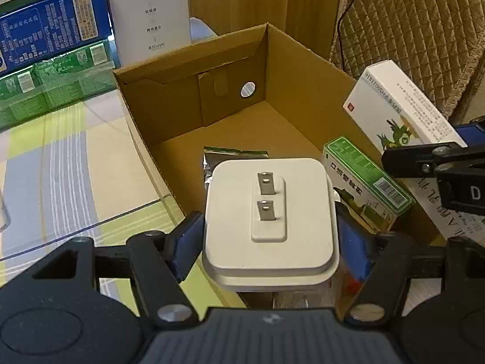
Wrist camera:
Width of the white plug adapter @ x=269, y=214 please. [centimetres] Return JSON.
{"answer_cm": 5.6}
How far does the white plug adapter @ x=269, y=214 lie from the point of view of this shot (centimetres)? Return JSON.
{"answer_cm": 13.4}
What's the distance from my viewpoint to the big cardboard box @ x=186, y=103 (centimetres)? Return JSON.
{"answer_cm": 41.3}
